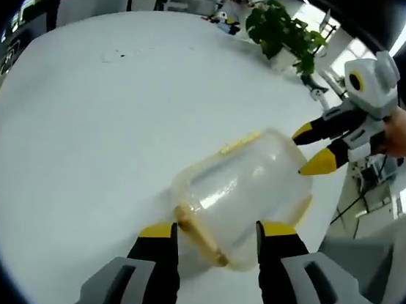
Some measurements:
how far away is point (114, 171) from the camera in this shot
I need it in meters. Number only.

0.174

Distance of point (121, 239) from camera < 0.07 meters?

Nope

